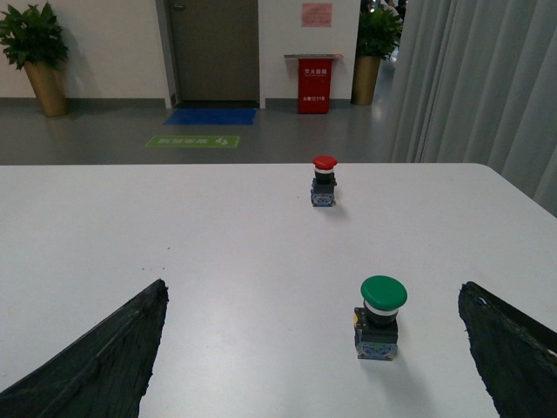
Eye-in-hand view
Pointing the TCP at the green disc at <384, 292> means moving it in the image down.
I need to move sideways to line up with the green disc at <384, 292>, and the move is 7.4 cm right.
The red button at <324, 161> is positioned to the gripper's right.
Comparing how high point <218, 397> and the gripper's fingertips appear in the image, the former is lower.
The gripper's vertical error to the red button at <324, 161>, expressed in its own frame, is 12.4 cm down.
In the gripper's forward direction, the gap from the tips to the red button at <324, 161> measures 41.4 cm.
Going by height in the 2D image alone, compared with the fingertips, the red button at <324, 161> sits higher.
